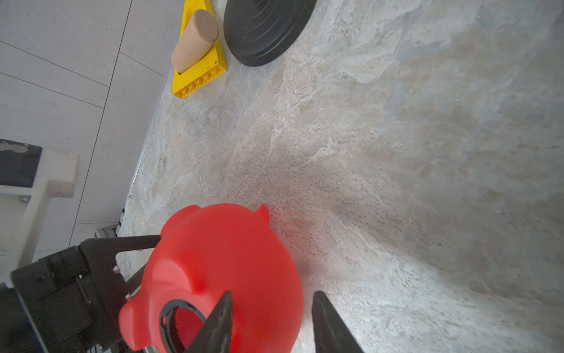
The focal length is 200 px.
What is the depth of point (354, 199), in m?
0.16
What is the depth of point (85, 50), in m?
0.33
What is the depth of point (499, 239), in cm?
11.5
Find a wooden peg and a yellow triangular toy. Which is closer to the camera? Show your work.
Wooden peg: at (193, 43), depth ≈ 23.0 cm
Yellow triangular toy: at (198, 73), depth ≈ 26.2 cm
Compare the depths: 23.0 < 26.2
Answer: wooden peg
